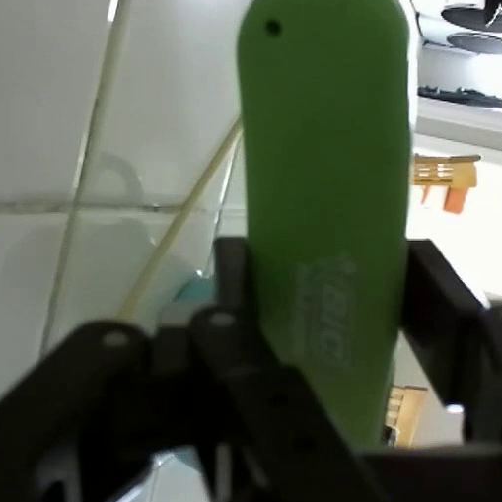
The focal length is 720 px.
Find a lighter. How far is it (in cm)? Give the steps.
Position in the image: (326, 143)
Endpoints: (245, 204), (407, 200)
Span in pixels = √((407 - 245)² + (204 - 200)²) = 162 px
True span ≈ 3.2 cm
Depth = focal length · true span / span in pixels = 720 · 3.2 / 162 = 14.2 cm
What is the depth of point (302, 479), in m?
0.080
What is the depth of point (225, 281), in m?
0.144
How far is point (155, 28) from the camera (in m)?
0.211
